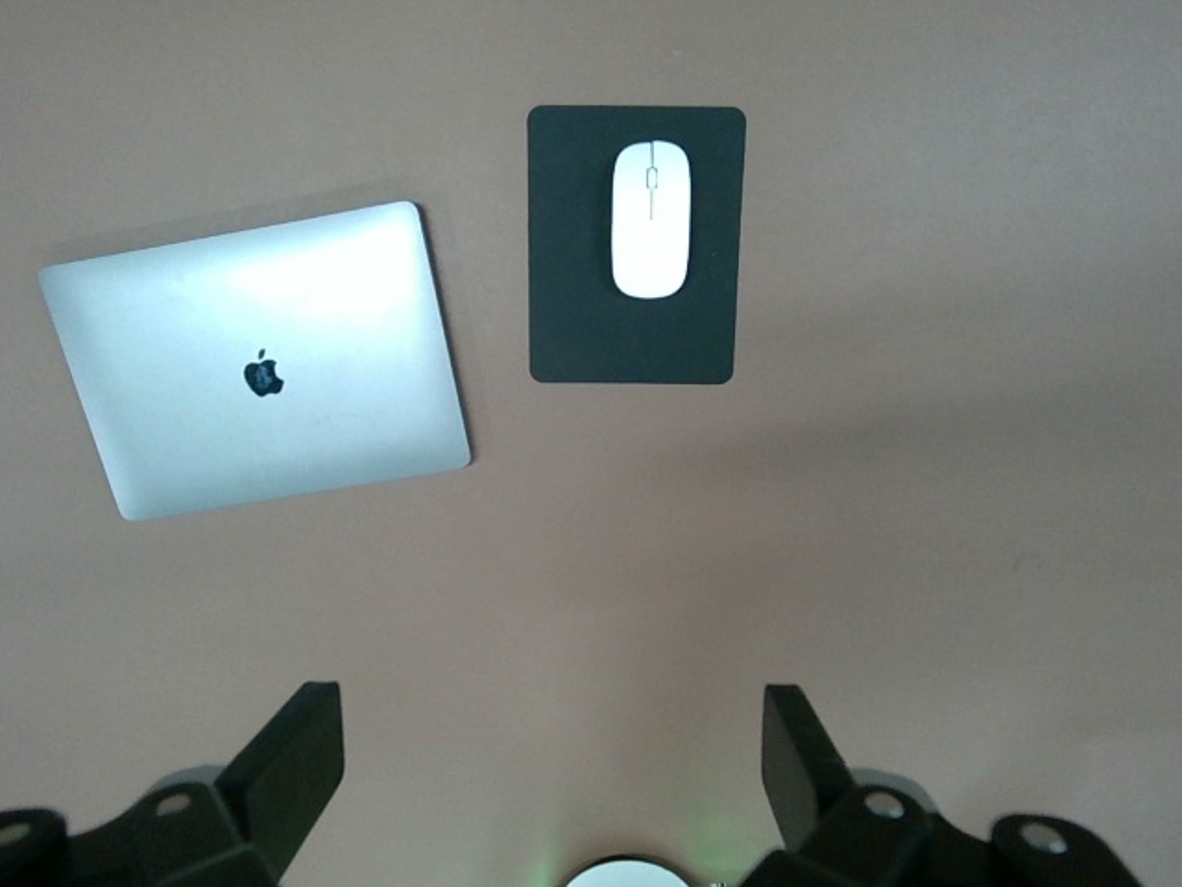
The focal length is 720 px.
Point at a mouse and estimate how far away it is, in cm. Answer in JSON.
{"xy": [651, 180], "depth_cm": 52.6}
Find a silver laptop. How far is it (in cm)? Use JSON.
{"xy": [255, 364], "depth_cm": 57.1}
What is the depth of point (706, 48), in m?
0.524
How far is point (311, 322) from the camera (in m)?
0.563
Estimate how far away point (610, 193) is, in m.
0.548
